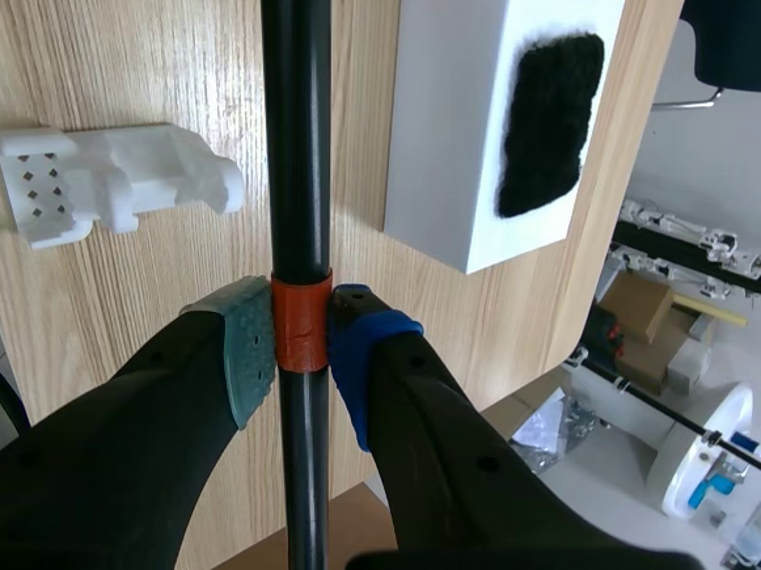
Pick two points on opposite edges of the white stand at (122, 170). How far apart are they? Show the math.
Real size ≈ 9.0 cm
Edges: (5, 193), (215, 153)
Apparent size = sqrt((215 - 5)^2 + (193 - 153)^2) = 214 px
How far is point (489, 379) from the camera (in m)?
0.556
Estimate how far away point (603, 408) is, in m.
2.014
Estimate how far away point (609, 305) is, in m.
1.966
